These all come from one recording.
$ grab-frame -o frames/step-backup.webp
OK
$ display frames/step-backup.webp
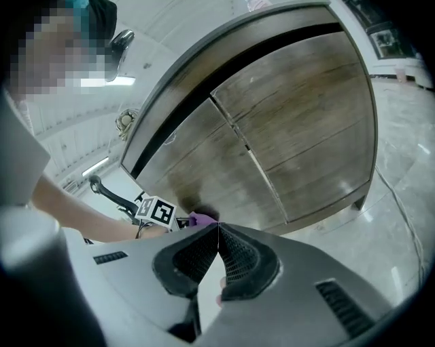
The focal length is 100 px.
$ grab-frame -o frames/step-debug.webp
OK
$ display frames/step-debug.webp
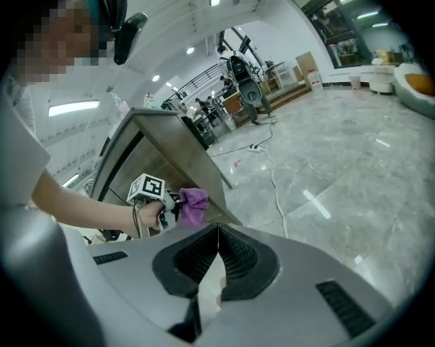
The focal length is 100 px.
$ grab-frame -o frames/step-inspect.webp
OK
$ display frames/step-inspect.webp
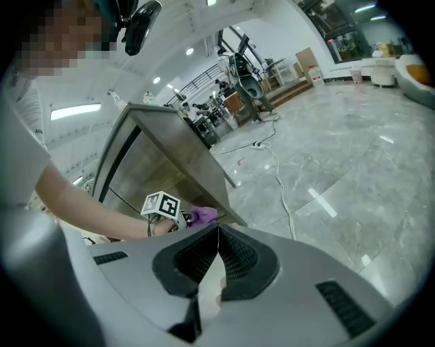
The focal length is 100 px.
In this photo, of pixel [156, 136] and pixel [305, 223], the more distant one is pixel [305, 223].
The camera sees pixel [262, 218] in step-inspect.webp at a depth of 20.9 inches.
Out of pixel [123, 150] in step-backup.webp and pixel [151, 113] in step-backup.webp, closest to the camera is pixel [151, 113] in step-backup.webp.
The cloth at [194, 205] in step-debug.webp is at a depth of 13.5 inches.
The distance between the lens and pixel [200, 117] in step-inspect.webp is 92.0 inches.
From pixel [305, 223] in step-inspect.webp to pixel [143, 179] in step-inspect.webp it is 28.2 inches.
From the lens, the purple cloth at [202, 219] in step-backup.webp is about 12.9 inches away.
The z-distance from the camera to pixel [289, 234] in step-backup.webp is 16.0 inches.
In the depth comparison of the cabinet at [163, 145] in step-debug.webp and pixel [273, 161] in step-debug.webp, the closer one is the cabinet at [163, 145] in step-debug.webp.
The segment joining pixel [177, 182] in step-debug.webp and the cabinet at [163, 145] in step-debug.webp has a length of 5.3 inches.
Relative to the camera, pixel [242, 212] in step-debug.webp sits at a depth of 26.1 inches.
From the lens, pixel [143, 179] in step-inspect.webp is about 13.3 inches away.
